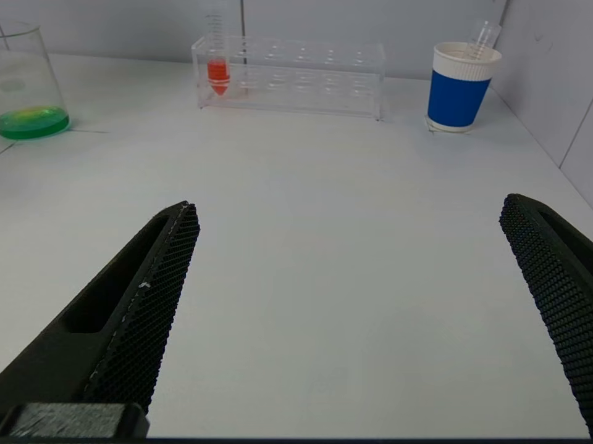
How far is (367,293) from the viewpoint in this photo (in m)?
0.282

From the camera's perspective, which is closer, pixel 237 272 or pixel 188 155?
pixel 237 272

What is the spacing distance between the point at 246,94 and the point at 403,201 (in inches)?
10.99

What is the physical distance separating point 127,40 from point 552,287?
73.8cm

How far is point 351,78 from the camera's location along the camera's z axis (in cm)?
53.3

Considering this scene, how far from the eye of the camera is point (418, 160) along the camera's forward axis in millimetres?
434

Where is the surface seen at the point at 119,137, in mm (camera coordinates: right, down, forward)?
(-196, -93, 457)

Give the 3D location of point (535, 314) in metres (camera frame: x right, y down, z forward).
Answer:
(0.165, 0.064, 0.267)

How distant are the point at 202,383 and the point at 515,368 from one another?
0.610 ft

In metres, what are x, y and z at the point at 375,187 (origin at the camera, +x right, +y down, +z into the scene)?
(0.078, -0.033, 0.390)

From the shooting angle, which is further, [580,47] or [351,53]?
[351,53]

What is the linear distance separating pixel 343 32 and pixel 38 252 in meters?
0.527

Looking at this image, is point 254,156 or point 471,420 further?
point 254,156

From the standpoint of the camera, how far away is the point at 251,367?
0.772 ft

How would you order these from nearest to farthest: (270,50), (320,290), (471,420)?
(471,420) → (320,290) → (270,50)

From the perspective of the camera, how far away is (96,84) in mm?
584

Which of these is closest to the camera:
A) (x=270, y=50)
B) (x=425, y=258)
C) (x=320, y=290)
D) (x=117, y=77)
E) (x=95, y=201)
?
(x=320, y=290)

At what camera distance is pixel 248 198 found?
37.0 centimetres

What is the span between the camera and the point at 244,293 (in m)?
0.281

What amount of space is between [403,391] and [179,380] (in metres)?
0.127

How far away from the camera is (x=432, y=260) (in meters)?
0.309

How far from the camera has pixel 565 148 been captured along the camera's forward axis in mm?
424

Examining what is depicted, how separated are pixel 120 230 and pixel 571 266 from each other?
317mm
